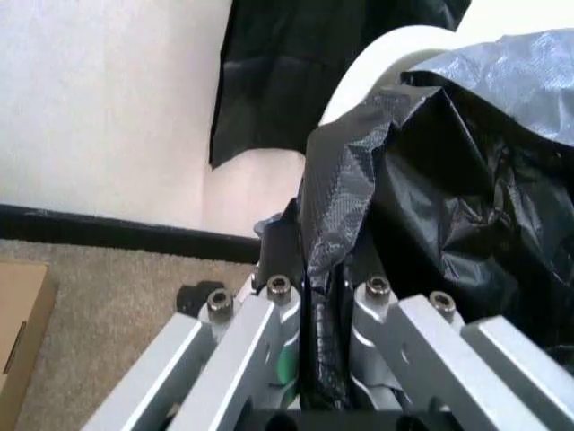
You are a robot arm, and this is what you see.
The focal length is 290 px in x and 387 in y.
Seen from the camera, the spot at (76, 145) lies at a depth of 40.3 cm.
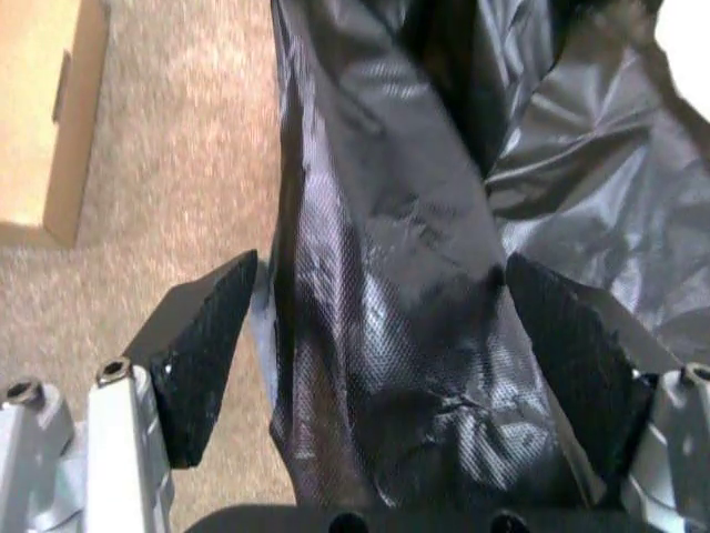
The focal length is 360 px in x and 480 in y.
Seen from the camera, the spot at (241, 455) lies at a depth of 33.6 cm.
